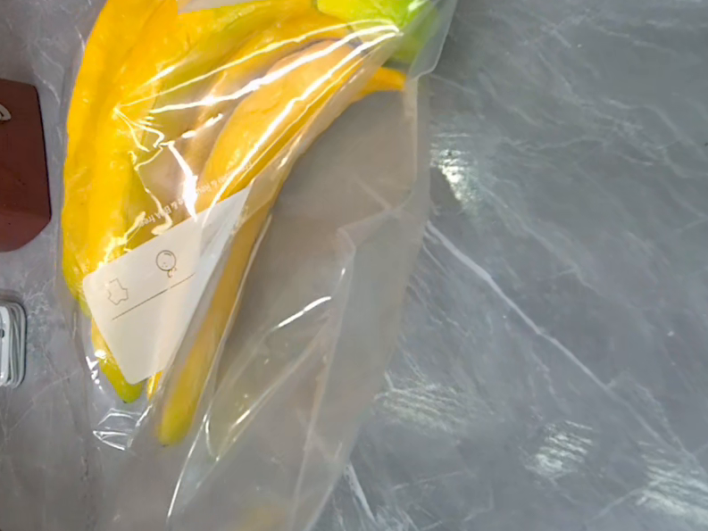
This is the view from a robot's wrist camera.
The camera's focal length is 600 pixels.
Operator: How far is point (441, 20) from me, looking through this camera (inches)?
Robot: 9.3 inches
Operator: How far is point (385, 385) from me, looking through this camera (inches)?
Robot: 10.1 inches
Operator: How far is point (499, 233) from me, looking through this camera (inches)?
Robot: 9.1 inches
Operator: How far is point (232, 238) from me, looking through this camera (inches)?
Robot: 9.0 inches
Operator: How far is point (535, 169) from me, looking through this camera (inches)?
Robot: 8.9 inches
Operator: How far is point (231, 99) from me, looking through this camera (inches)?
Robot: 9.0 inches
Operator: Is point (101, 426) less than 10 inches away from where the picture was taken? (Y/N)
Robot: N
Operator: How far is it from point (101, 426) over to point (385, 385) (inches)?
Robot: 8.4 inches
